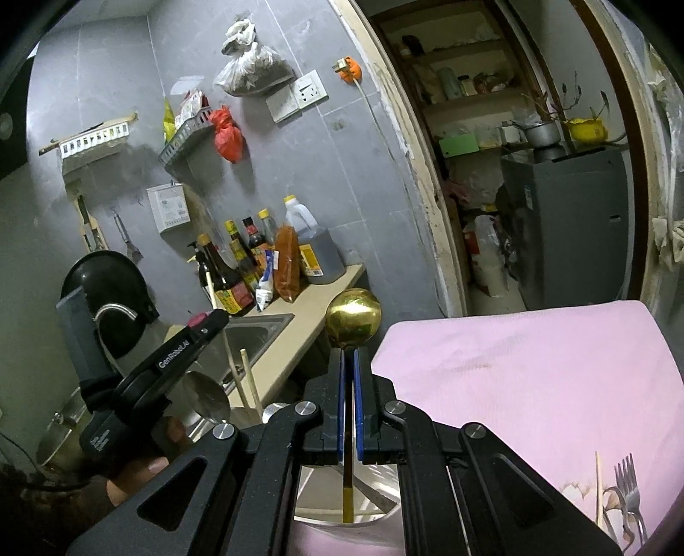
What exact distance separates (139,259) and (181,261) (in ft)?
0.527

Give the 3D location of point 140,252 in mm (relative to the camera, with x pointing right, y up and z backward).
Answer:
(-648, 115, -646)

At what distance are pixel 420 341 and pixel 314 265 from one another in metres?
0.386

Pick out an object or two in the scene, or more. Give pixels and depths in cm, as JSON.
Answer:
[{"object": "metal holder", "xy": [329, 496], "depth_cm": 13.9}, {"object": "gold spoon", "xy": [353, 316], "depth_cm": 13.1}]

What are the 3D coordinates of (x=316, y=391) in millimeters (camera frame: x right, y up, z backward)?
(-10, -39, -94)

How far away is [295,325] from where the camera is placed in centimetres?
56.9

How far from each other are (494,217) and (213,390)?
166.4cm

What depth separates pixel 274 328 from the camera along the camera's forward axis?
0.587 m

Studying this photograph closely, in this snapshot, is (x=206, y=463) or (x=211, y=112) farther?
(x=211, y=112)

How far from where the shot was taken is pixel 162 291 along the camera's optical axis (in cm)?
70.8

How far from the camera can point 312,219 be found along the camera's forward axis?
25.45 inches

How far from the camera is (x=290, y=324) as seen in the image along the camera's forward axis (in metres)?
0.583

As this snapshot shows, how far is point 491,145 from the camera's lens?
1330mm

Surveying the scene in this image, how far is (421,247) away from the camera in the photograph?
0.651 metres

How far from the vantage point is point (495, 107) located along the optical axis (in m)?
1.248

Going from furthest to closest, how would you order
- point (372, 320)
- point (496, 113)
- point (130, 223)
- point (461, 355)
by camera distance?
point (496, 113)
point (130, 223)
point (461, 355)
point (372, 320)

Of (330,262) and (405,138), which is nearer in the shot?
(405,138)

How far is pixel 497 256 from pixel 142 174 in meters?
1.798
